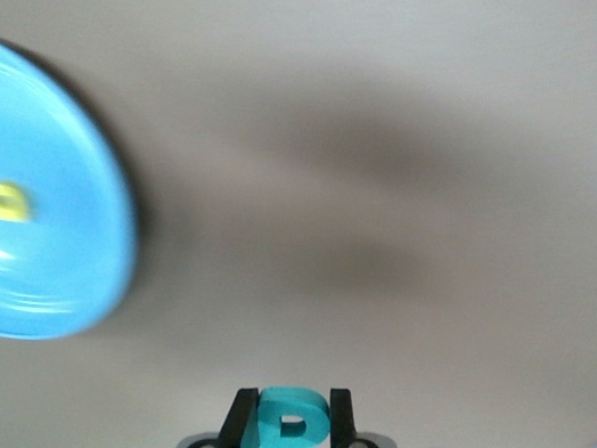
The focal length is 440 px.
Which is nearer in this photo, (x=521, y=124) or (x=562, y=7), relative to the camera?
(x=562, y=7)

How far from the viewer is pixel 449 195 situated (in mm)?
250

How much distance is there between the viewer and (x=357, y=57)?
230mm

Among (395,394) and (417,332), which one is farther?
(395,394)

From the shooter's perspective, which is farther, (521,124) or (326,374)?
(326,374)

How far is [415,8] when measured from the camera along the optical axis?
0.712 ft

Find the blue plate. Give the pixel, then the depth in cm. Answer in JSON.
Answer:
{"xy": [67, 230], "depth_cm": 29.2}

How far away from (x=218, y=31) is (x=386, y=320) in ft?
0.654

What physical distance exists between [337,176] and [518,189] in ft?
0.334

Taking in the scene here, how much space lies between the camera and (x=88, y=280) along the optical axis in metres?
0.299

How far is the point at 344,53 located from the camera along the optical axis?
230mm

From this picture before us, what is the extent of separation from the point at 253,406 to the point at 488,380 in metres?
0.214

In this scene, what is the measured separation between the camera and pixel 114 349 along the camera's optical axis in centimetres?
33.4

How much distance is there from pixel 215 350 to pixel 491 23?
0.874ft

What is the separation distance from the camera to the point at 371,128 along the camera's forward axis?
0.242m

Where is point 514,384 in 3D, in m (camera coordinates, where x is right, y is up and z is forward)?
(0.150, -0.111, 0.292)

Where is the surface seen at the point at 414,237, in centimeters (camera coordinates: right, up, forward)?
(7.0, -0.8, 26.3)

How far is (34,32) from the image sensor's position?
0.826 feet
